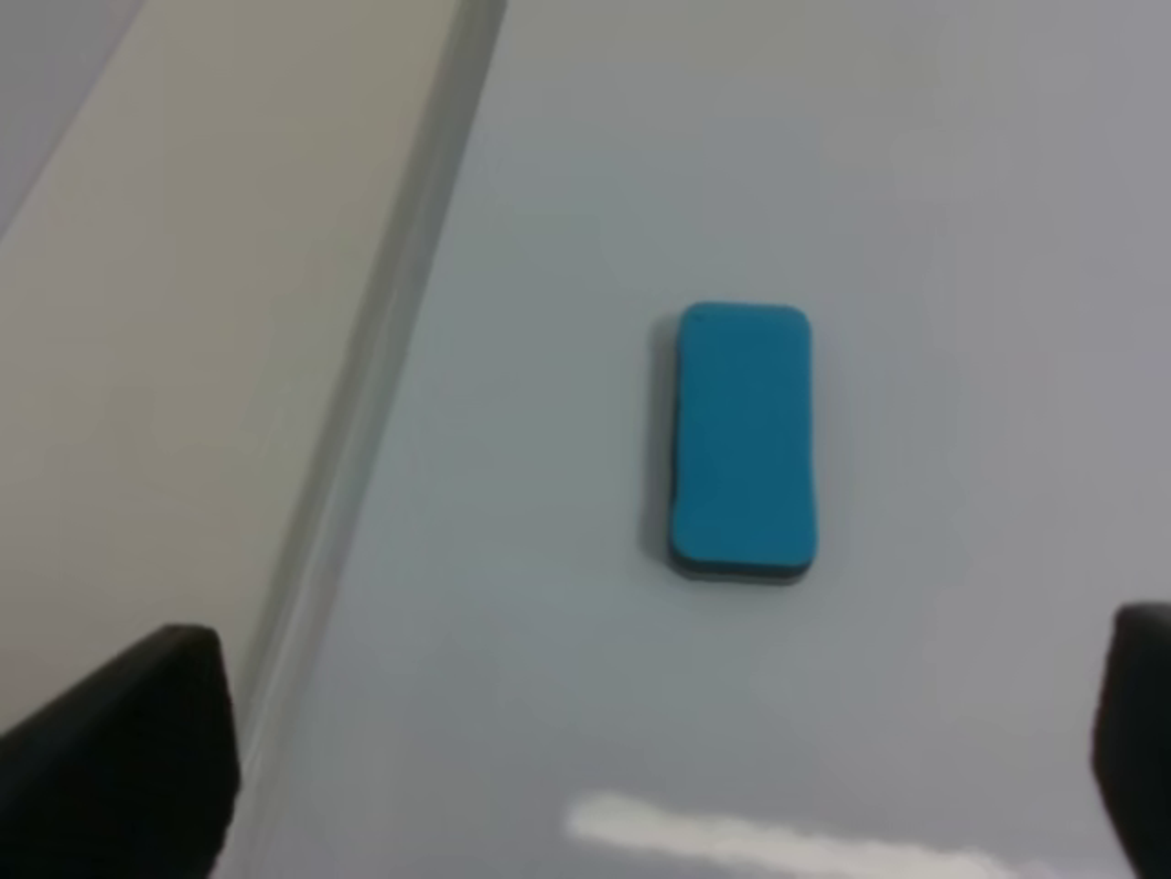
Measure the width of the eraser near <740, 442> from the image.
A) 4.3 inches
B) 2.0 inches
B
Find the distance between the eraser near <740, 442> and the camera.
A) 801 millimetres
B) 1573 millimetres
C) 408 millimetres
C
